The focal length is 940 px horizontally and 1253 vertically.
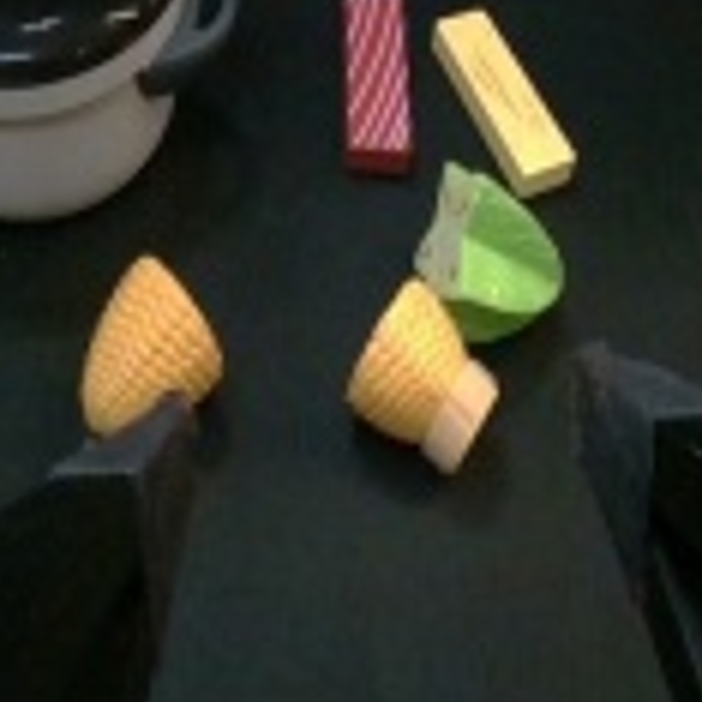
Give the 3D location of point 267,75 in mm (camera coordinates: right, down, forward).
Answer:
(-35, -87, 389)

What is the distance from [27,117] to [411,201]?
14.3 cm

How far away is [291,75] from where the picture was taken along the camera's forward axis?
390mm

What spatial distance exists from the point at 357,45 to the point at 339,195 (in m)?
0.06

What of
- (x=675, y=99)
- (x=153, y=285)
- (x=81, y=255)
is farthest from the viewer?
(x=675, y=99)

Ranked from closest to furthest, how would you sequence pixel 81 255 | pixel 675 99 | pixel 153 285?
pixel 153 285
pixel 81 255
pixel 675 99

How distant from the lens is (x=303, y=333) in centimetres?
33.0

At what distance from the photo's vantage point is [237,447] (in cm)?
30.6

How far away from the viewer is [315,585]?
288mm

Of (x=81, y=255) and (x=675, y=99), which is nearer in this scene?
(x=81, y=255)

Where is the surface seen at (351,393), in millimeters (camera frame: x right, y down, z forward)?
(0, 10, 296)

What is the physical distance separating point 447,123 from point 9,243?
175 millimetres

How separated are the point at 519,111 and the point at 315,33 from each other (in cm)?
9.3

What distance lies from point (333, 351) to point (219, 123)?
9.4cm

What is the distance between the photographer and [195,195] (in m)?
0.35

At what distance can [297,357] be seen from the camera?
12.78 inches

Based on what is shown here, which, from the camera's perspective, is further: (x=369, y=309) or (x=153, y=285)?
(x=369, y=309)

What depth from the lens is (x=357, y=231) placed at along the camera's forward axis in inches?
13.94

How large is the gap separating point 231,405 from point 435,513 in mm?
72

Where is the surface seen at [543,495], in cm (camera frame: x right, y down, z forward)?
(6.3, 3.5, 31.1)

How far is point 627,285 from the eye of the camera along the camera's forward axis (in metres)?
0.36

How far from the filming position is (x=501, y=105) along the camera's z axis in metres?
0.38
